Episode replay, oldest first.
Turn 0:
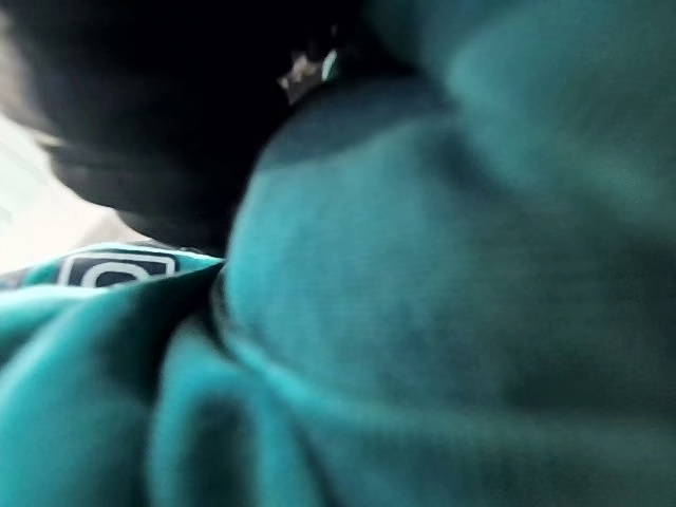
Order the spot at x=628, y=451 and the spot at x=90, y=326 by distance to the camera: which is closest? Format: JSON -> {"result": "spot at x=628, y=451"}
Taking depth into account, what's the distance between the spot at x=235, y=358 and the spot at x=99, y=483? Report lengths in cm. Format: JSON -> {"result_cm": 2.7}
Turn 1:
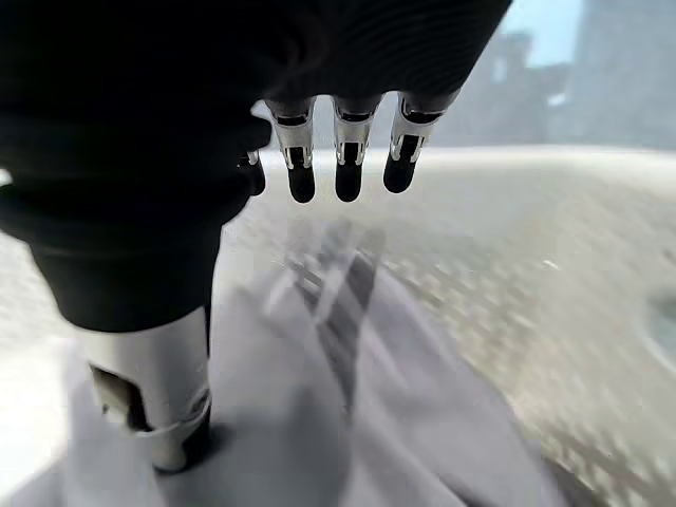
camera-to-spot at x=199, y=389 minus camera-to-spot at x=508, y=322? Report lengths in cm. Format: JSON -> {"result_cm": -13.1}
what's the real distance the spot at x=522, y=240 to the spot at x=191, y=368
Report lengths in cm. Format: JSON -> {"result_cm": 20.7}
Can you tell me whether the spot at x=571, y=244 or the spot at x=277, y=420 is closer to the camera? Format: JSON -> {"result": "spot at x=277, y=420"}
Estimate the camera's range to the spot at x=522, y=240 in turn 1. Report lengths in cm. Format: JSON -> {"result_cm": 20.8}
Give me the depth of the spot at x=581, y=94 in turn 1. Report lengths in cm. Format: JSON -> {"result_cm": 36.4}
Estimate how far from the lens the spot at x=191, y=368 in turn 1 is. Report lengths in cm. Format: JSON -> {"result_cm": 7.5}
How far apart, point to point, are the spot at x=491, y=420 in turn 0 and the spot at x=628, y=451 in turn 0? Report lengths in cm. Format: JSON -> {"result_cm": 1.7}
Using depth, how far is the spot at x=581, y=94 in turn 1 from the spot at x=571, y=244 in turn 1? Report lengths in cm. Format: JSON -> {"result_cm": 27.5}
